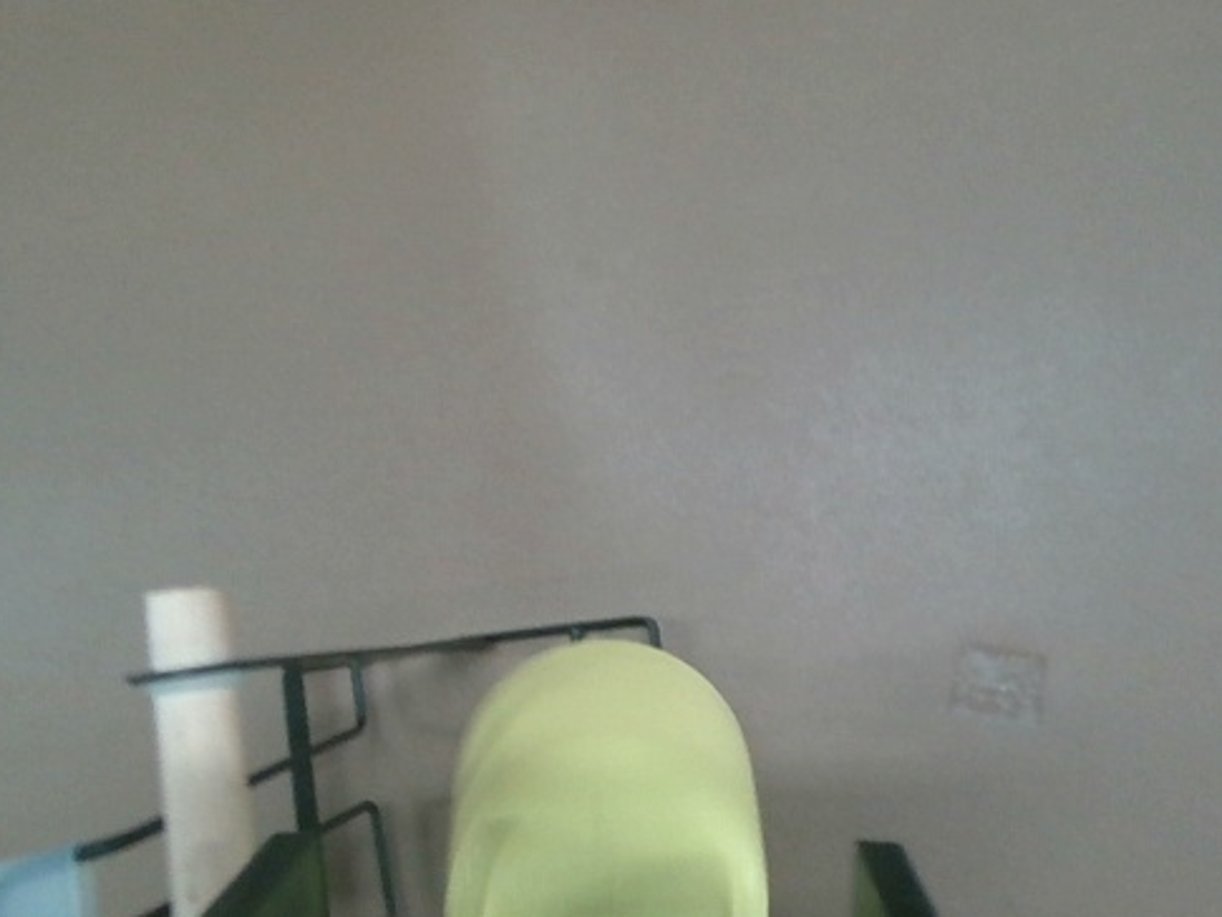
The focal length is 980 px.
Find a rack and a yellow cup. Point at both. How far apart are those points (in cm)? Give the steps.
Rack: at (328, 739), depth ~ 34.5 cm
Yellow cup: at (605, 862), depth ~ 16.5 cm
Gap across the image ~ 11.0 cm
Depth gap = 34.5 - 16.5 = 18.0 cm
Total distance = sqrt(gap across the image**2 + depth gap**2) = sqrt(11.0**2 + 18.0**2) = 21.1 cm
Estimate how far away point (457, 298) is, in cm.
35.7
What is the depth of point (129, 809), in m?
0.352
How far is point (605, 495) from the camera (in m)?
0.343
